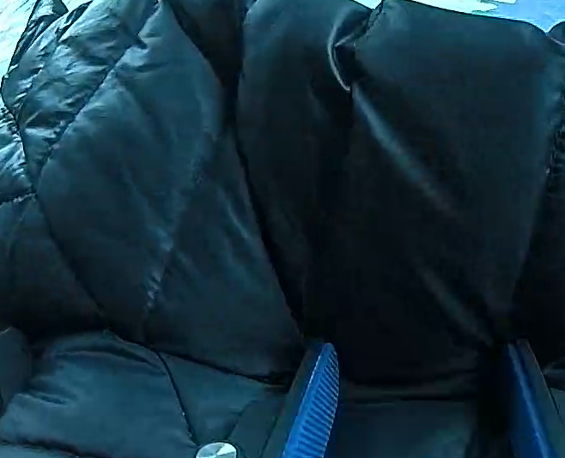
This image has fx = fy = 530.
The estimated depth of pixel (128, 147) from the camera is 126 millimeters.
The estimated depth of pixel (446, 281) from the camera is 102 millimeters.
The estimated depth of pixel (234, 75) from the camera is 124 millimeters.
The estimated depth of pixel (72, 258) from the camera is 129 millimeters.
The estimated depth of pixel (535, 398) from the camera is 81 millimeters.
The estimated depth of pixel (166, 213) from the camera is 125 millimeters.
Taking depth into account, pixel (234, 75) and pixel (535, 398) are 96 millimeters apart.
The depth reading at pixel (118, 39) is 137 millimeters.
